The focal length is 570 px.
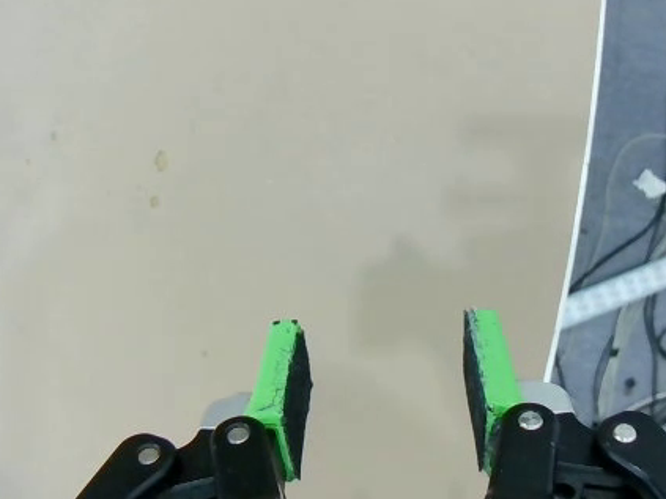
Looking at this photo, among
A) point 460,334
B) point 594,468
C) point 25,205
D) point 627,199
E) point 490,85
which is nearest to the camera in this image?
point 594,468

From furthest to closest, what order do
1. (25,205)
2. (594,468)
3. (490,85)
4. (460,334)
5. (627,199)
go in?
(627,199) → (25,205) → (460,334) → (490,85) → (594,468)

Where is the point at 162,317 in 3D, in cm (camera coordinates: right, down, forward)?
(-9.8, 3.9, 32.0)

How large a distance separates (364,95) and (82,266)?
0.20 m

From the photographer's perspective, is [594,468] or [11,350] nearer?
[594,468]

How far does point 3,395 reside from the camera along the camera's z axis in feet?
1.17

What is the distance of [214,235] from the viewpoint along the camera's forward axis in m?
0.31

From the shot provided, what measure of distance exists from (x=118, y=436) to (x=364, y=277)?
195mm

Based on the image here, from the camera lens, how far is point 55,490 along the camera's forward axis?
362 mm

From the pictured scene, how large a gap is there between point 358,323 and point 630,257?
3.265 ft

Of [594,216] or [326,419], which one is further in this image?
[594,216]

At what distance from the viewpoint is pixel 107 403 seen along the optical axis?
33.8cm

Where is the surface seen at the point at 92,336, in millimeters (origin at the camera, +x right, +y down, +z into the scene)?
(-149, 54, 331)

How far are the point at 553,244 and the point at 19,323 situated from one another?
0.33 m

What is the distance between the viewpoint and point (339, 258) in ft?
0.97

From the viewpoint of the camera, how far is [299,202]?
29.5 cm

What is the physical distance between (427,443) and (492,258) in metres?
0.11

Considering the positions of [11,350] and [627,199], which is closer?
[11,350]

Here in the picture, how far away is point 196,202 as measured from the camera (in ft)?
1.00

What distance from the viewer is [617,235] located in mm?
1085

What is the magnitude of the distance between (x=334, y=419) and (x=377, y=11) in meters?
0.22

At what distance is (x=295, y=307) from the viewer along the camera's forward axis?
30.5 cm

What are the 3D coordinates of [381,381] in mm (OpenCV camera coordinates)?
(26, 72, 303)
